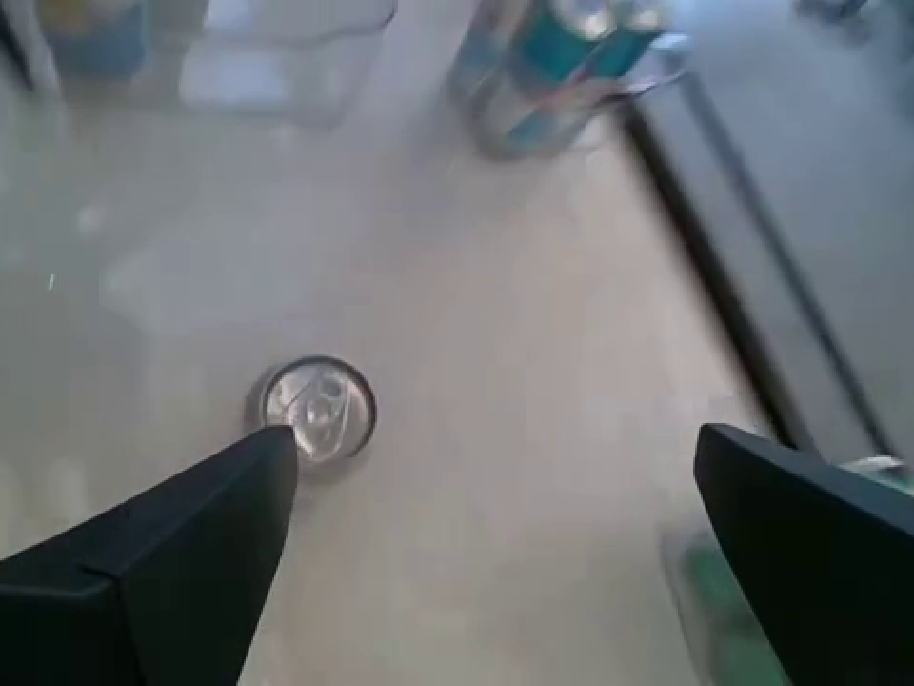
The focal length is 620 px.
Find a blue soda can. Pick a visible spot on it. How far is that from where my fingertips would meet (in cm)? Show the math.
Where the fingertips would meet: at (505, 450), depth ≈ 10.9 cm
Blue soda can: at (568, 27), depth ≈ 41.8 cm
Ahead = object depth − fingertip depth = 41.8 − 10.9 = 30.9 cm
Right of the fingertips ≈ 7.3 cm
Down from the fingertips ≈ -23.3 cm
Distance = √(ahead² + right² + down²) = √(30.9² + 7.3² + (-23.3)²) = 39.4 cm
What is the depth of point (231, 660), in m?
0.083
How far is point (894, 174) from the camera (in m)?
2.394
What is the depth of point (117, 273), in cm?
39.3
